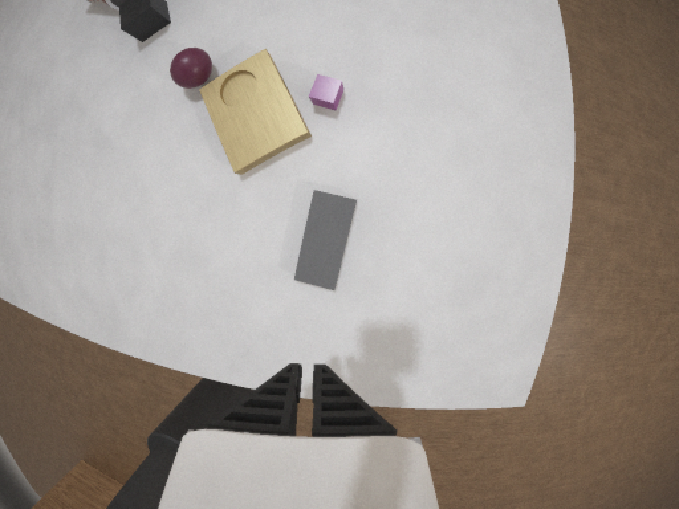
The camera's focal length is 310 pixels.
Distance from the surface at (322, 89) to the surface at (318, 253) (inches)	5.2 inches
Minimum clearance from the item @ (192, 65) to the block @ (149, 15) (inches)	3.0 inches
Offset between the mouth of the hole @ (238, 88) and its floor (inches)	0.2 inches
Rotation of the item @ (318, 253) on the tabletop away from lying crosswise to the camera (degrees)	76°
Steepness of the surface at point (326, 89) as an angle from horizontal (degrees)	0°
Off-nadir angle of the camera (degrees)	11°
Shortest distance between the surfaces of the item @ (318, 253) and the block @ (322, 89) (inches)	2.7 inches
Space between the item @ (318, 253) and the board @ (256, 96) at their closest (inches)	1.7 inches
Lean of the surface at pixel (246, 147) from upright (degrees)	90°
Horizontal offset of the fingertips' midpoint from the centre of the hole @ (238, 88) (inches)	7.8 inches
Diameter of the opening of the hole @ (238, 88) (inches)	1.4 inches
